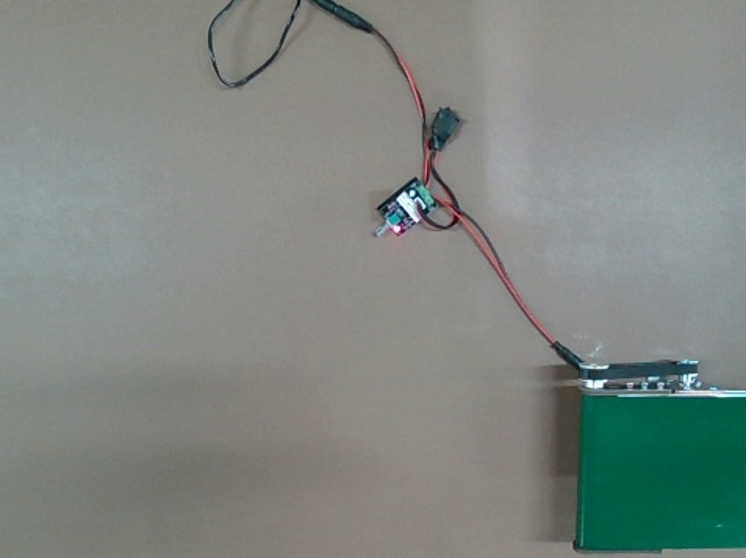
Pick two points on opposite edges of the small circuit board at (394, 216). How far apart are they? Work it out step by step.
Real size: about 6.7 cm
Opposite edges: (374, 233), (428, 190)
Apparent size = sqrt((428 - 374)^2 + (233 - 190)^2) = 69 px
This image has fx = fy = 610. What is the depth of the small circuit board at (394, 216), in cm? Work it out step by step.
Distance from the camera = focal length * real size / apparent size = 610 * 6.7 / 69 = 59.2 cm
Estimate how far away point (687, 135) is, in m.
0.589
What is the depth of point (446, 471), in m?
0.633
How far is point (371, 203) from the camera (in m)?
0.597
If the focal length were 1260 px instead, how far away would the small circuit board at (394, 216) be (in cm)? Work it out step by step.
Distance from the camera = focal length * real size / apparent size = 1260 * 6.7 / 69 = 122.3 cm
